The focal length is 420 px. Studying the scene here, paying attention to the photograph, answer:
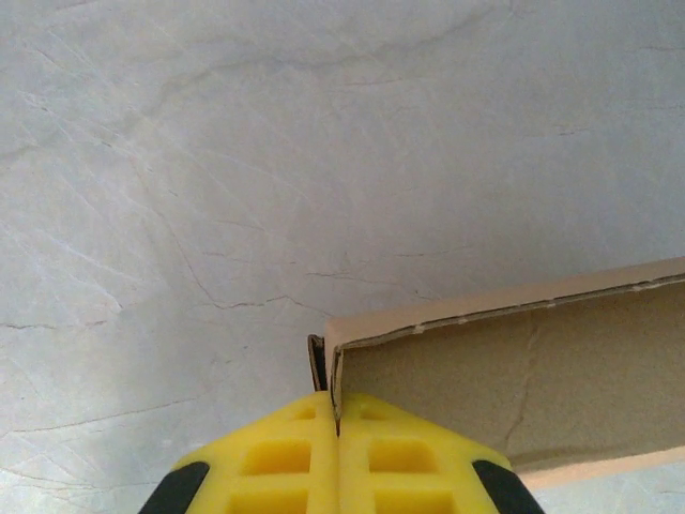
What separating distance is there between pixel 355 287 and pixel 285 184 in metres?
0.064

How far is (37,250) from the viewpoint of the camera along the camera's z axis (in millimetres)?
203

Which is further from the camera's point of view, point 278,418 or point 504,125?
point 504,125

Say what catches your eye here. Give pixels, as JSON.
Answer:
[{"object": "box", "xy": [515, 387]}]

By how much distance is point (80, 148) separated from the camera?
202 millimetres

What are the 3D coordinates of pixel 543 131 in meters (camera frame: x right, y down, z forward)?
(0.111, -0.068, 0.223)

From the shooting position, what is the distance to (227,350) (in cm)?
21.5

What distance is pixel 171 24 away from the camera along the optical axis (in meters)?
0.202

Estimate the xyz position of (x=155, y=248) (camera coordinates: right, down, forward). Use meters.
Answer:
(-0.090, -0.005, 0.209)

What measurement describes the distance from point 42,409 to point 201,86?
18.0cm

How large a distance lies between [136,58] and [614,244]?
0.269m

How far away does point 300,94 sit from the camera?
21.0cm

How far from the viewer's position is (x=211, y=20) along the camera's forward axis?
8.03 inches

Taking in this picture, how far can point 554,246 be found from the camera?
228 mm

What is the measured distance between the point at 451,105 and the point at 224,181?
0.123m

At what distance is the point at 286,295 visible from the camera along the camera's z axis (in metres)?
0.216

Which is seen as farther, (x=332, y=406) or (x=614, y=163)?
(x=614, y=163)

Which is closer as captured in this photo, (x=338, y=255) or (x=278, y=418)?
(x=278, y=418)
